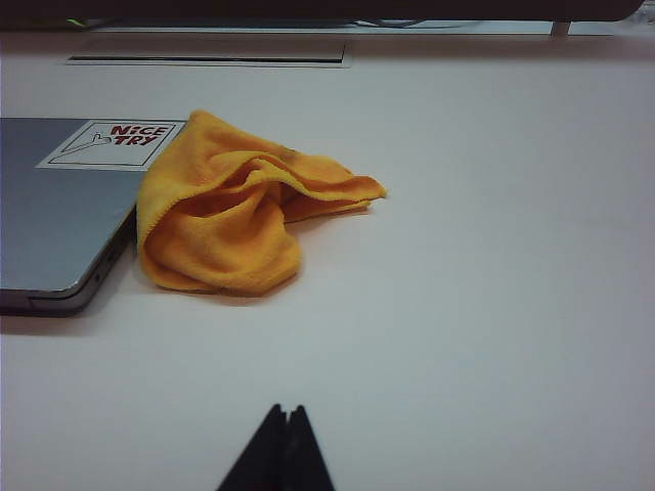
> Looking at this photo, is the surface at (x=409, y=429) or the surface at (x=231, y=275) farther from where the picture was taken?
The surface at (x=231, y=275).
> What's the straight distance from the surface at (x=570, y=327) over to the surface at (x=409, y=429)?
114 mm.
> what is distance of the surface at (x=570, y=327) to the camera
261 mm.
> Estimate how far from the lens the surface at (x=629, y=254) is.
309 mm.
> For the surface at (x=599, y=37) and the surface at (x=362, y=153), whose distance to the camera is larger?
The surface at (x=599, y=37).
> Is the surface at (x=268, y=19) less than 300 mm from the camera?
Nope.
